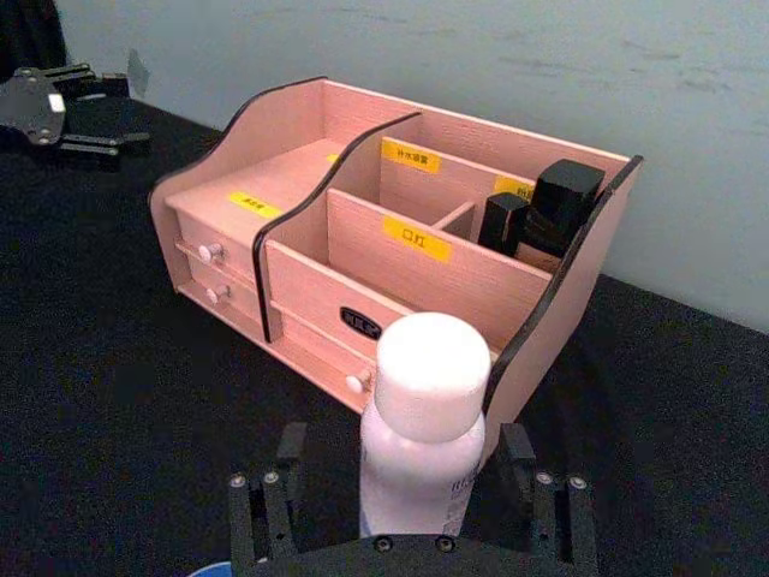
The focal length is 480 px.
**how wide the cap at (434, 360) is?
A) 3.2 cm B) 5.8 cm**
A

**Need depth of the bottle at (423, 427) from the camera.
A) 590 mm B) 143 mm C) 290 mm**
B

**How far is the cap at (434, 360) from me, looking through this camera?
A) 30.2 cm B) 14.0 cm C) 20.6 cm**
B

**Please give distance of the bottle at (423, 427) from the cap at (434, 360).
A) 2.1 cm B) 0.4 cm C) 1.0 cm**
A

